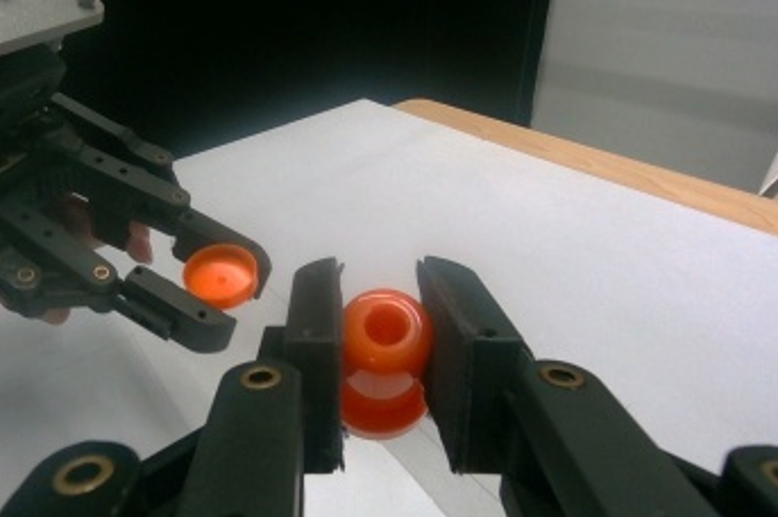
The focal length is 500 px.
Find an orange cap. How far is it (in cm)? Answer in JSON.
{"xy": [221, 275], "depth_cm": 18.0}
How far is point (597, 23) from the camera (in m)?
1.429
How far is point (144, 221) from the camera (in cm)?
20.3
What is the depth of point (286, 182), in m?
0.470
